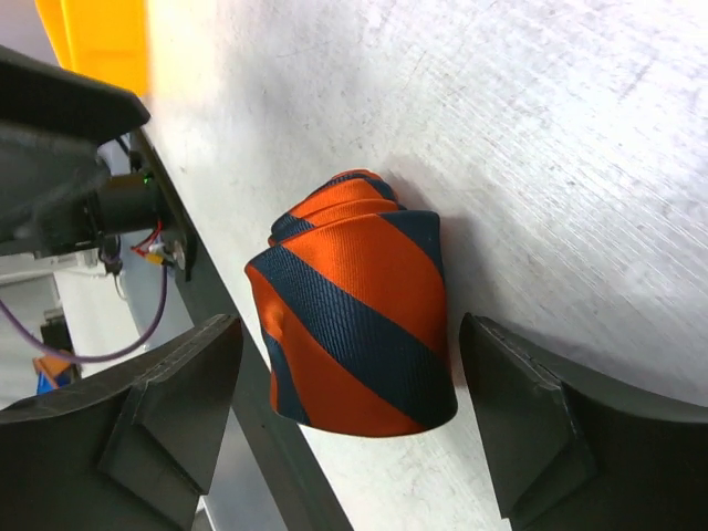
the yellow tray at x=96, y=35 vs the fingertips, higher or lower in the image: higher
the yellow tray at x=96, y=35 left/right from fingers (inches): 8.6 to the left
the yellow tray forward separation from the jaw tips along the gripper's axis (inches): 12.3
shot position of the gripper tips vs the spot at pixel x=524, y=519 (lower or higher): higher
